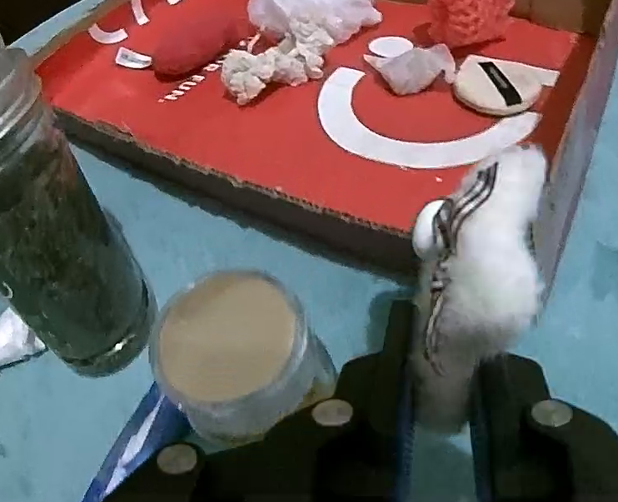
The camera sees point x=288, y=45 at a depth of 323 millimeters.
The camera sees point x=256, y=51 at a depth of 365 millimeters.
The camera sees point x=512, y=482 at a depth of 65 millimeters.
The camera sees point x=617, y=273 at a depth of 188 millimeters.
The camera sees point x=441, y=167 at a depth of 248 millimeters.
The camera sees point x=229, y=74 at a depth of 305 millimeters.
